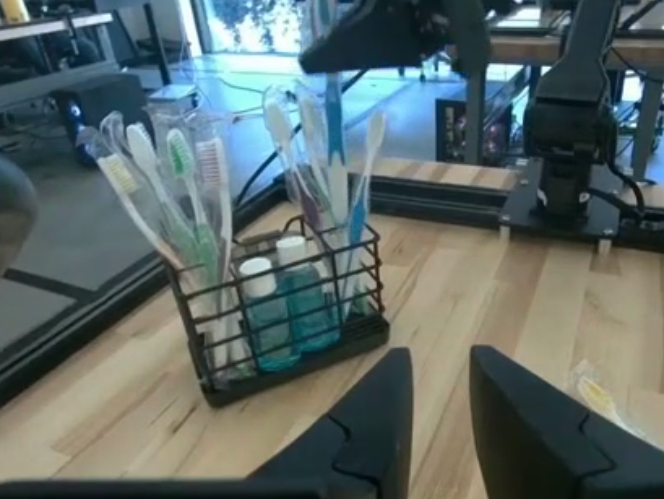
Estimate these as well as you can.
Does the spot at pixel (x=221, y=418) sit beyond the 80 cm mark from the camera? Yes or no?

no

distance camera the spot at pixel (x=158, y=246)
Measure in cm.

40.0 cm

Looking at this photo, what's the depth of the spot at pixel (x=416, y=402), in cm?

38.4 cm

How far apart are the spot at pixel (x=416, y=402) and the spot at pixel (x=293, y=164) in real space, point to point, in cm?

20.4 cm

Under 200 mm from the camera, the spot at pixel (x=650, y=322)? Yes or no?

no

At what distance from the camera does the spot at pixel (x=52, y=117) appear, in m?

3.840 m

